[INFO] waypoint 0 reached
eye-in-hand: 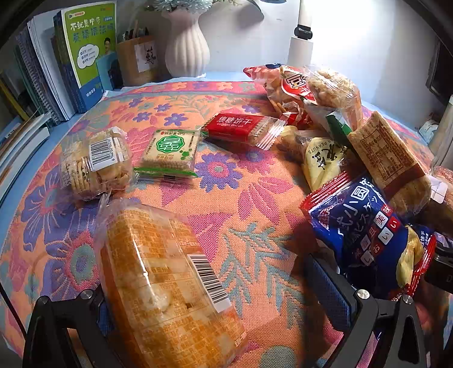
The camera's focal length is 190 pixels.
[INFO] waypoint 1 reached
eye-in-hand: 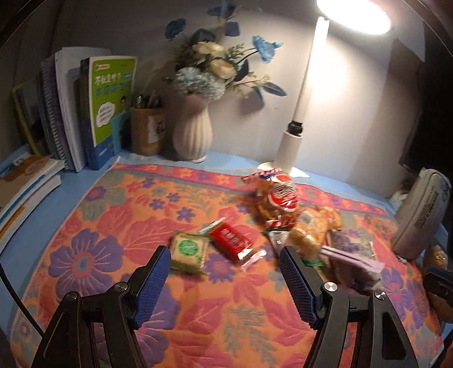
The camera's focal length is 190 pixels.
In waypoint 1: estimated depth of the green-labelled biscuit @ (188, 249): 208mm
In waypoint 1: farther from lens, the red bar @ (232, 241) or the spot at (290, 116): The spot at (290, 116)
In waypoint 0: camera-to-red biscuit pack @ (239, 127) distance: 162mm
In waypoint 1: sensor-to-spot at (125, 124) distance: 439mm
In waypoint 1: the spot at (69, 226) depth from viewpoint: 201mm
